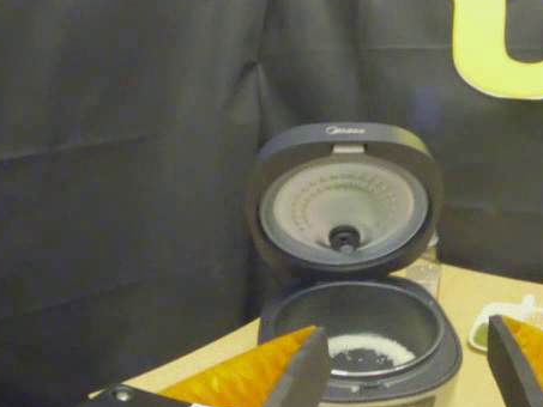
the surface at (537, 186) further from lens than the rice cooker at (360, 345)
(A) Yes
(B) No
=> (A) Yes
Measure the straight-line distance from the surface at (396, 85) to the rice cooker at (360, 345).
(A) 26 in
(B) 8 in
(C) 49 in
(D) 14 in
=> (A) 26 in
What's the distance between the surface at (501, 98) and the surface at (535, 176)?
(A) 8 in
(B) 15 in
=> (A) 8 in
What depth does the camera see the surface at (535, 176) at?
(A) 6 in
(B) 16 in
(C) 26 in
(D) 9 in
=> (C) 26 in
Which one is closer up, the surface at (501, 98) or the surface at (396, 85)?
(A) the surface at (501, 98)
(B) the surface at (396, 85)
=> (A) the surface at (501, 98)
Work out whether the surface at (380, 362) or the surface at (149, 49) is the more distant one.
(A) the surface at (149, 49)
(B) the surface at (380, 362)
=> (A) the surface at (149, 49)
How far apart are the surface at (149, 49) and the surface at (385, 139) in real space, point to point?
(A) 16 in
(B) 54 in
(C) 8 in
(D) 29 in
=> (D) 29 in
